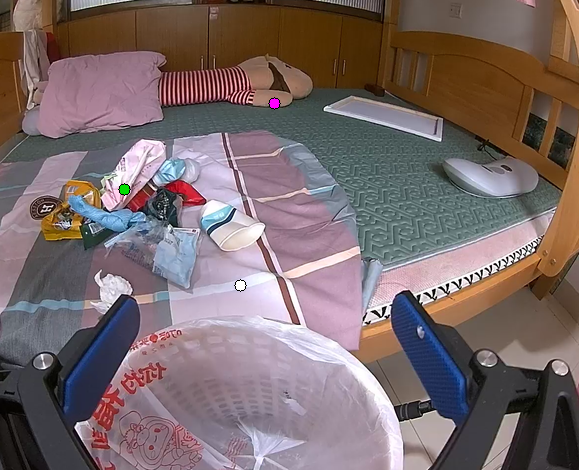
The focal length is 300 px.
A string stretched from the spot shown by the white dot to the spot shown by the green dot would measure 24 centimeters.
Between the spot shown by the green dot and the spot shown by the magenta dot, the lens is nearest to the spot shown by the green dot.
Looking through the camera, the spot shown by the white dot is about 40 centimeters away.
